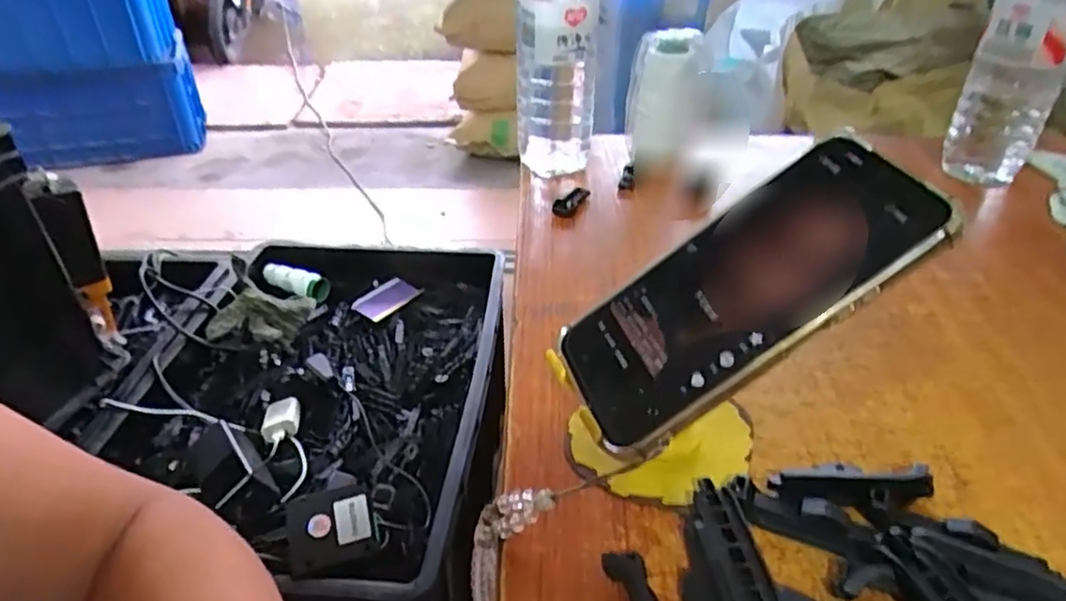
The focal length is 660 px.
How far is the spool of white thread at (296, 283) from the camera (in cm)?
103.1
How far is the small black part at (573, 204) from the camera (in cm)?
55.0
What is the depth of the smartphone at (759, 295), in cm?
29.1
